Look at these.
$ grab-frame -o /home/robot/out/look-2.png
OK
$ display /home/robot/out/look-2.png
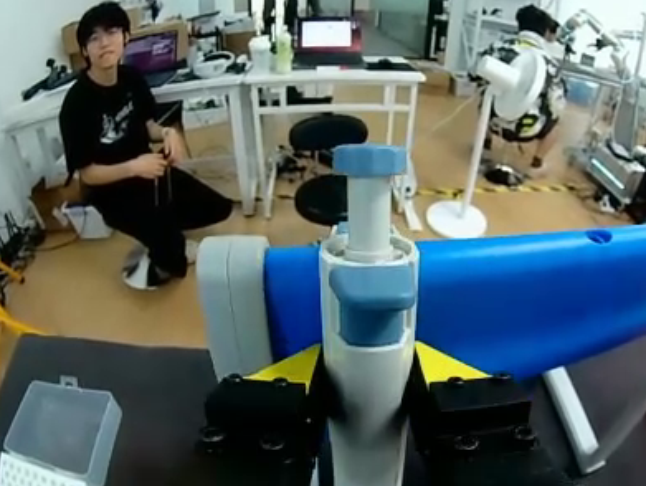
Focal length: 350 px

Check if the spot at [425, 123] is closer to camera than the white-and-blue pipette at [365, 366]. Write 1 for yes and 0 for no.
0
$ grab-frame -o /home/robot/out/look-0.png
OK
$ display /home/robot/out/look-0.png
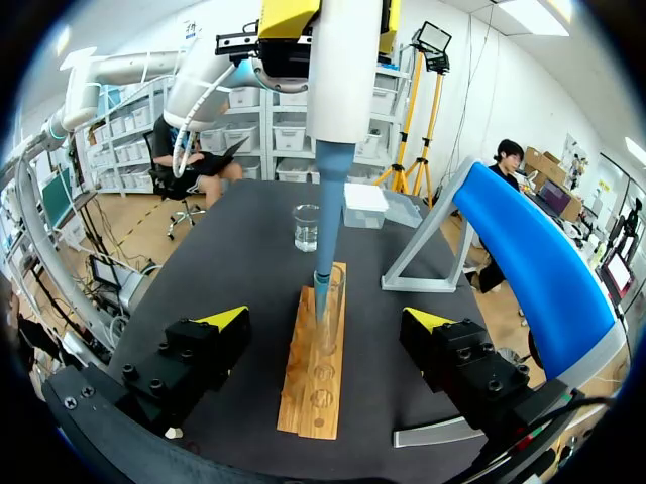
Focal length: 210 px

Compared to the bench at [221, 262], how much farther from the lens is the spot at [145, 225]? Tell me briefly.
Looks like 122.4 centimeters.
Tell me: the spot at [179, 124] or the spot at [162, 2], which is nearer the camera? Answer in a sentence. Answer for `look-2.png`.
The spot at [179, 124] is closest.
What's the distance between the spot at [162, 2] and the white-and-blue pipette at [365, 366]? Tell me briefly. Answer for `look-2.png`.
519.3 centimeters or so.
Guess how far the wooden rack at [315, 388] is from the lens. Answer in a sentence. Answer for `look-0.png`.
I'd say 17.0 centimeters.
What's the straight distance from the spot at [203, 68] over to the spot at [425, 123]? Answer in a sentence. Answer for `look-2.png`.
My estimate is 211.7 centimeters.
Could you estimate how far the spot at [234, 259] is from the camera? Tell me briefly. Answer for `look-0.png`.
About 41.7 centimeters.
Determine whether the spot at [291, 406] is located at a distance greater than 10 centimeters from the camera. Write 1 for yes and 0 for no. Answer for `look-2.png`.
0
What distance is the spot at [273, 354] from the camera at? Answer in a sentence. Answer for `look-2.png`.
The spot at [273, 354] sits about 11.9 centimeters away.
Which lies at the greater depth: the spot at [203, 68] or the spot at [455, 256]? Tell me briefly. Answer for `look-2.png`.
the spot at [203, 68]
